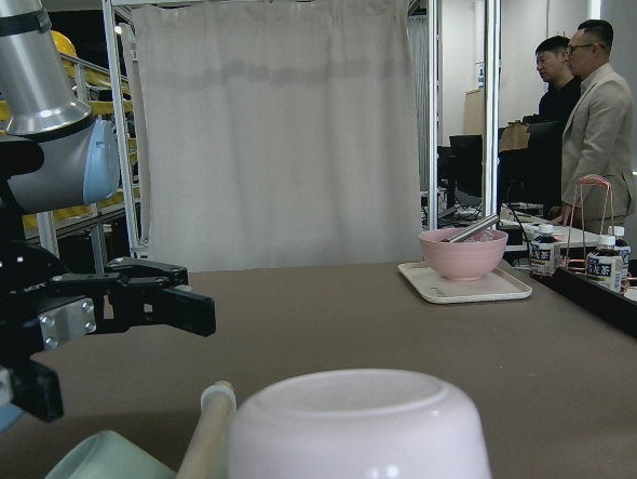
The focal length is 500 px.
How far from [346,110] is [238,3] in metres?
0.546

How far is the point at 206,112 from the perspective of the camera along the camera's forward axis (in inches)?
73.09

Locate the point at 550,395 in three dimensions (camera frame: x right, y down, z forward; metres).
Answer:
(0.284, 0.191, 0.612)

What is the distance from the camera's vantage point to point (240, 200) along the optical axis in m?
1.900

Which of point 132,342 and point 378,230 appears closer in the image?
point 132,342

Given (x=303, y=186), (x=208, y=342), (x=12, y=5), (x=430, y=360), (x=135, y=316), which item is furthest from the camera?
(x=303, y=186)

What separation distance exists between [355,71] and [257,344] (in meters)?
1.309

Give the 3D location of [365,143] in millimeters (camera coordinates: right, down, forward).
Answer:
(176, -360, 1871)

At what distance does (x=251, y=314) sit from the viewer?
97.4cm

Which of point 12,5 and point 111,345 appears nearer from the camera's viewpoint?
point 12,5

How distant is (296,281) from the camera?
1196 mm

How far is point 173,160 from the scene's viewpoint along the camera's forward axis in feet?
6.186

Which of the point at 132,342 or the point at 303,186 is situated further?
the point at 303,186

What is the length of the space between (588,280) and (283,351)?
580 millimetres

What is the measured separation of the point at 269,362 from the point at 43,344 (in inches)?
18.83

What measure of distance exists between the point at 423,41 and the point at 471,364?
59.43 inches

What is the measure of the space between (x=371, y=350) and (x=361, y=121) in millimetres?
1254

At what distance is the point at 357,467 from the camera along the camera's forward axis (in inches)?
3.37

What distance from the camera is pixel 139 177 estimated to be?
193.6 cm

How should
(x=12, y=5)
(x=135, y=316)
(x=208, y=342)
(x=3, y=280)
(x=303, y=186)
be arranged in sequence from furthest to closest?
(x=303, y=186), (x=208, y=342), (x=12, y=5), (x=135, y=316), (x=3, y=280)

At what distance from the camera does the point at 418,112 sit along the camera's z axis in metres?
1.903

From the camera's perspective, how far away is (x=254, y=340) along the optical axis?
0.838 metres

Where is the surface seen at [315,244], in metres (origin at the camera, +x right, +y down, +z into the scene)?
(-0.011, 0.021, 1.920)
